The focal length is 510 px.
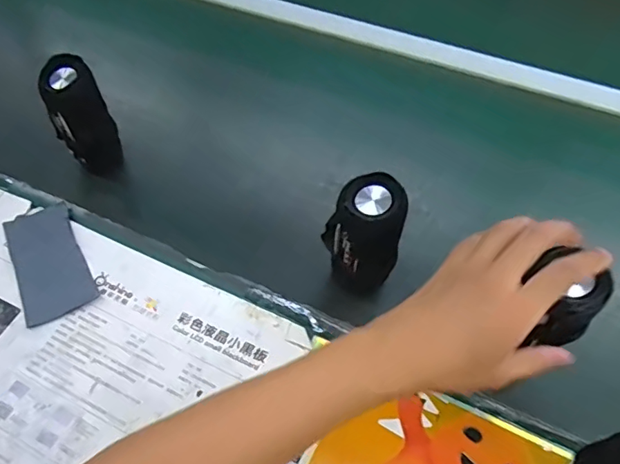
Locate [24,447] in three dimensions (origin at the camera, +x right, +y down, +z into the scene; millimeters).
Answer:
(-279, 210, 452)

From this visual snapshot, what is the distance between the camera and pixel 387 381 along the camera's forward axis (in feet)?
1.21

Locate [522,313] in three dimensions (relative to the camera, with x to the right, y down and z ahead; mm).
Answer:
(147, 59, 382)

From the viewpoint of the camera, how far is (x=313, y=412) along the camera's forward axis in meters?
0.36

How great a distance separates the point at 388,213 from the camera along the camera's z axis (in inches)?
19.68

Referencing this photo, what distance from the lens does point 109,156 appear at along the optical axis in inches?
26.79

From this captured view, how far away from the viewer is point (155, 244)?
58.9cm

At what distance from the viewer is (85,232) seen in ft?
2.00

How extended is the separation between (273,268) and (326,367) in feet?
1.62

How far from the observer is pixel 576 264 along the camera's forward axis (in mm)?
393

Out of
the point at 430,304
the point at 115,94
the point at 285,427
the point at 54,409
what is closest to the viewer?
the point at 285,427

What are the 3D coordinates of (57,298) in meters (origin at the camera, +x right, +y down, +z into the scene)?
(-0.287, 0.075, 0.545)

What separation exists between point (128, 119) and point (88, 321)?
1.171 feet

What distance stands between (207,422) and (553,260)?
274 millimetres

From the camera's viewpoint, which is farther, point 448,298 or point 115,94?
point 115,94

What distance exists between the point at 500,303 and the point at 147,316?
35.7 cm

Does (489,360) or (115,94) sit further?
(115,94)

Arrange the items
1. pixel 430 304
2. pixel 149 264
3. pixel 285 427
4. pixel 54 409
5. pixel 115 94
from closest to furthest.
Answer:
pixel 285 427, pixel 430 304, pixel 54 409, pixel 149 264, pixel 115 94

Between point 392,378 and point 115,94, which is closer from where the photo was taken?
point 392,378

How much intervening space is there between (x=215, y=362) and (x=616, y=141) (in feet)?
2.51

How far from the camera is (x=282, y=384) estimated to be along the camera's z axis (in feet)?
1.19

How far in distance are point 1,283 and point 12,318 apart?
0.05 m

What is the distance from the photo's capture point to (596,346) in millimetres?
602
